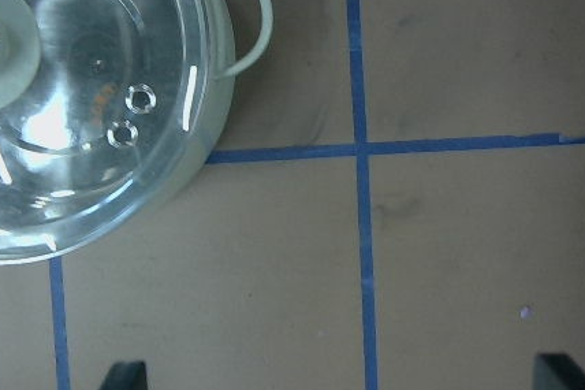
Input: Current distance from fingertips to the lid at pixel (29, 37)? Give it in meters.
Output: The gap is 0.248m.
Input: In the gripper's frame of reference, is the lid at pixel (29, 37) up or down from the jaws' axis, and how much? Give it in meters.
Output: Move 0.094m up.
